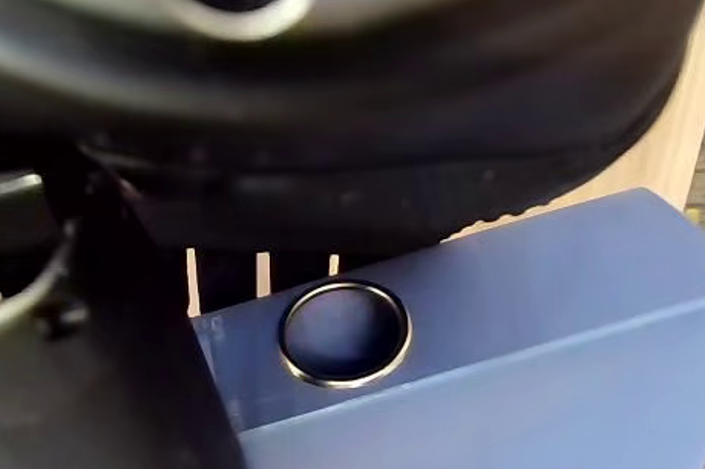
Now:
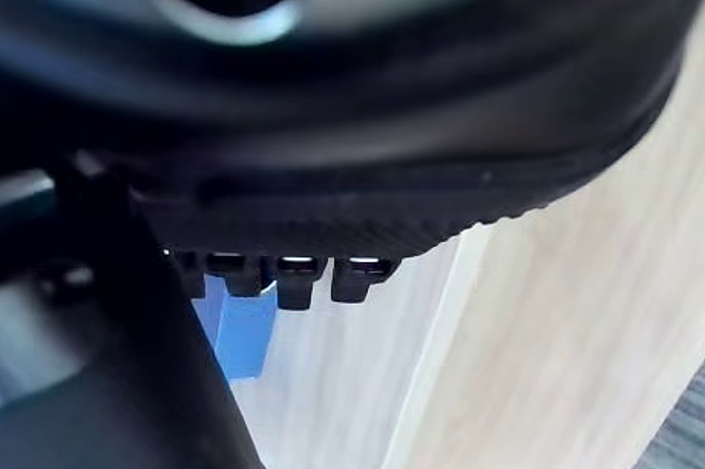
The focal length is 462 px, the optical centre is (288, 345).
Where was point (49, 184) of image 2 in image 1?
moved
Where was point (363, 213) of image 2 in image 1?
on the gripper
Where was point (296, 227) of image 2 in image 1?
on the gripper
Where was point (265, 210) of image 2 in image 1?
on the gripper
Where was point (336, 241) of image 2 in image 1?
on the gripper
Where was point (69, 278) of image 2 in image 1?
on the gripper
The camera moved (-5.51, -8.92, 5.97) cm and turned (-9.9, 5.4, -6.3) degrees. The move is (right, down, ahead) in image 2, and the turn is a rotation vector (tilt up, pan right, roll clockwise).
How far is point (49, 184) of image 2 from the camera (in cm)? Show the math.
In image 1: it moved, so can't triangulate
Depth ≈ 5.0 cm
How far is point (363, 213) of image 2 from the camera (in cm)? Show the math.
In image 1: it moves with the camera, so can't triangulate
Depth ≈ 6.3 cm
